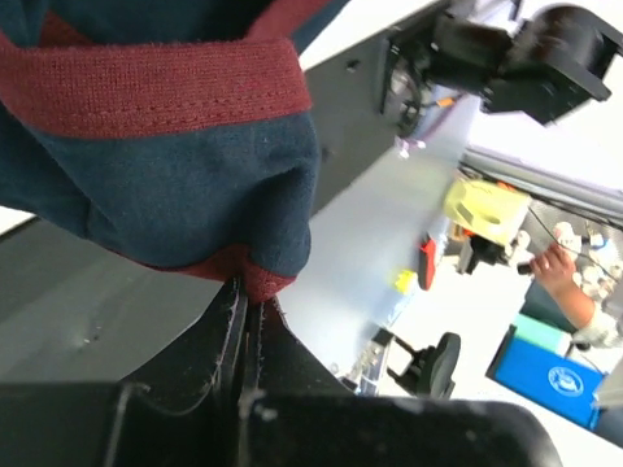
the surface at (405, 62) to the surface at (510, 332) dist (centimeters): 272.0
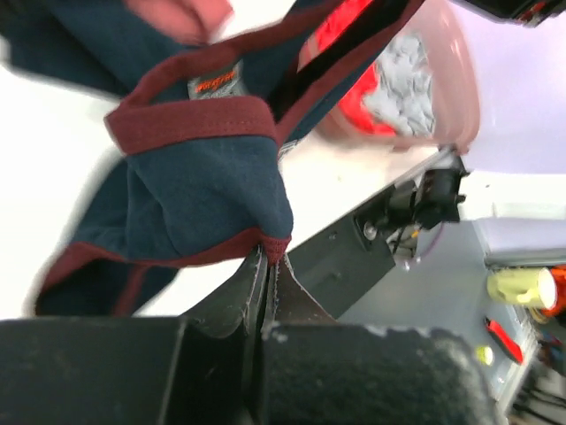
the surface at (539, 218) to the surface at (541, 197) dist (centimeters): 3.2
